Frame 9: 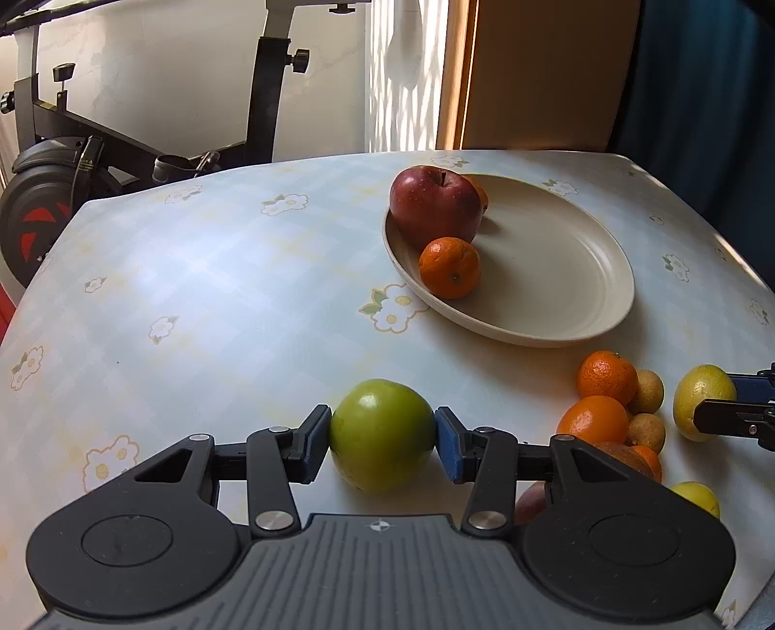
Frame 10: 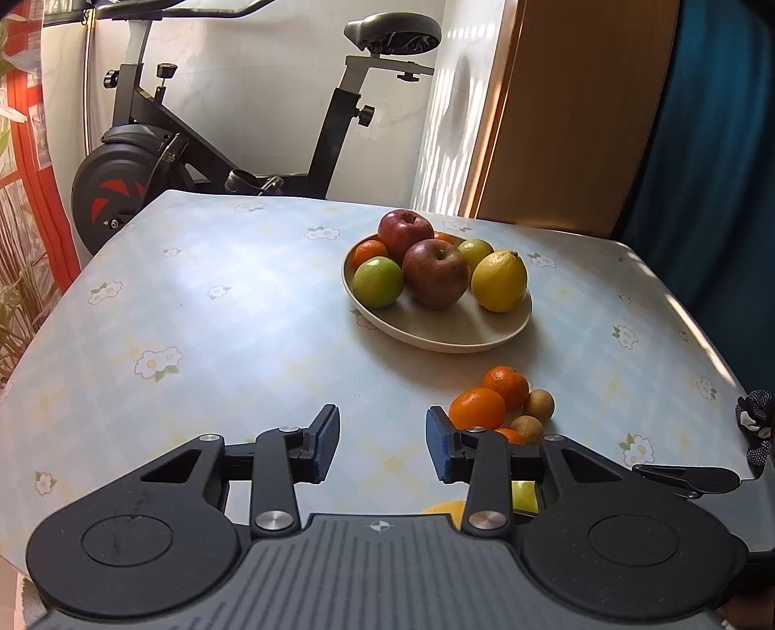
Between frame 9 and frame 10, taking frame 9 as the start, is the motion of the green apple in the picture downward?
No
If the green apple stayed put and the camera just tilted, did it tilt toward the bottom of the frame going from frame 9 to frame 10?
Yes
